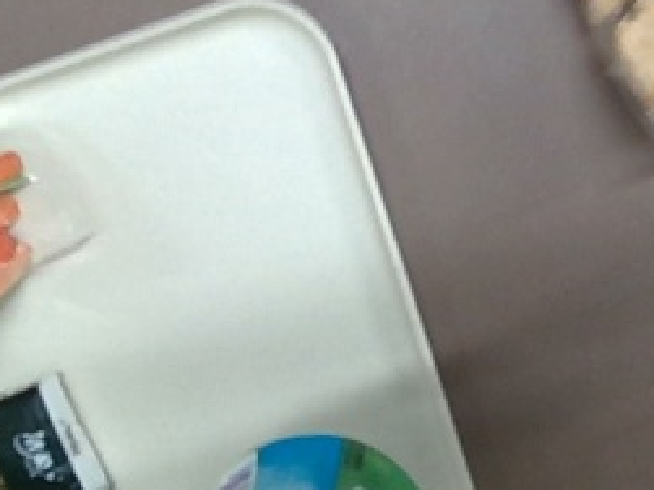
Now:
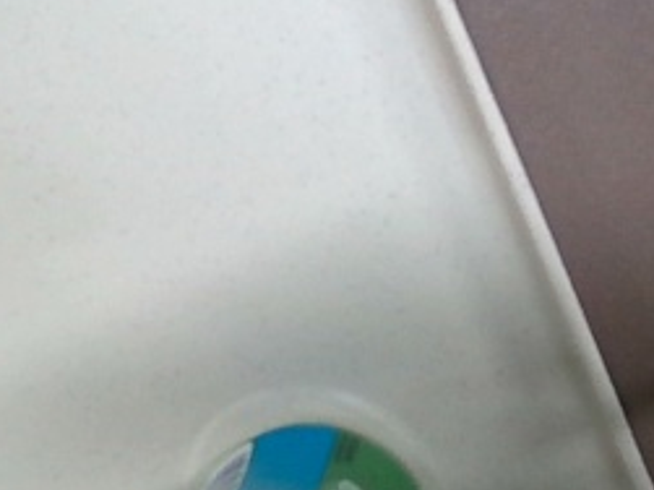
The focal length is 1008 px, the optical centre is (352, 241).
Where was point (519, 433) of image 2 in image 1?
[392, 394]
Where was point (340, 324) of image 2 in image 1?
[307, 331]
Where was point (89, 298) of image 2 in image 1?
[179, 306]
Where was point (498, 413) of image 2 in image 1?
[383, 382]
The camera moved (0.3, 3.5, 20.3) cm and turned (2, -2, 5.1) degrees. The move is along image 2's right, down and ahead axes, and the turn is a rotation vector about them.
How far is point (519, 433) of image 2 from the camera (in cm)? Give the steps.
In image 1: (392, 394)
Lens distortion: small
Corrected for the turn = (392, 394) rotated by (-2, 2, -5.1) degrees = (443, 425)
Disparity in x = 443 − 519 = -76 px
Pixels from centre = 443 − 352 = 91 px
Depth = (focal length × move right − pixels from centre × move ahead) / disparity = (1008 × 0.3 − 91 × 20.3) / (-76) = (302.4 − 1847.3) / (-76) = -1544.9 / (-76) = 20.3 cm
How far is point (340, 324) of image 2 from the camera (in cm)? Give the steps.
In image 1: (307, 331)
Lens distortion: small
Corrected for the turn = (307, 331) rotated by (-2, 2, -5.1) degrees = (352, 369)
Disparity in y = 369 − 324 = 45 px
Pixels from centre = 369 − 241 = 128 px
Depth = (focal length × move down − pixels from centre × move ahead) / disparity = (1008 × 3.5 − 128 × 20.3) / 45 = (3528 − 2598.4) / 45 = 929.6 / 45 = 20.7 cm
